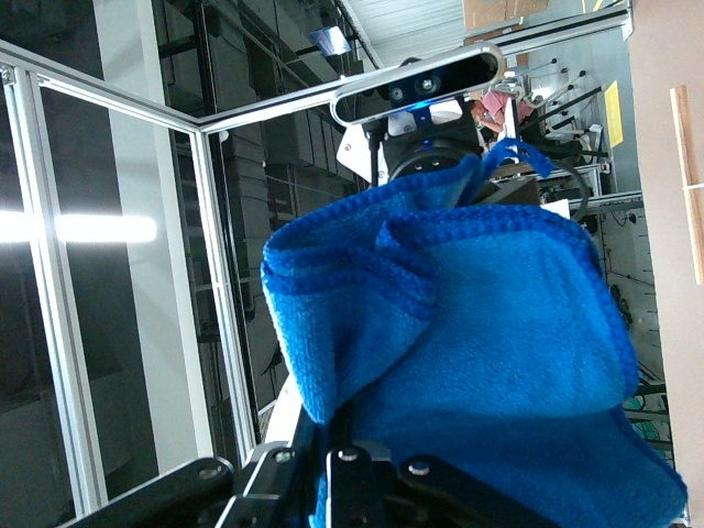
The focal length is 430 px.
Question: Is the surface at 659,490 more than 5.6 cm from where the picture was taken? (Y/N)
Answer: Y

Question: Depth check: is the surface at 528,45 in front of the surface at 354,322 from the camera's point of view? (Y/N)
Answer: N

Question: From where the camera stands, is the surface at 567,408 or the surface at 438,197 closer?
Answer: surface at 567,408

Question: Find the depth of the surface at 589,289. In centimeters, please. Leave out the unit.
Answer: 15.0

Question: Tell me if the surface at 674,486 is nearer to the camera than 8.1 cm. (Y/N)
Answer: N

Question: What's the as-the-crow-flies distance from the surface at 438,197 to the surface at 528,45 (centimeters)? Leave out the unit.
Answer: 100.0

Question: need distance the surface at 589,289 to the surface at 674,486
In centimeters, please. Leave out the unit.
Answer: 6.8

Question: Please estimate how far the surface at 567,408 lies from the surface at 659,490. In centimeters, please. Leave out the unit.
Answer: 3.5

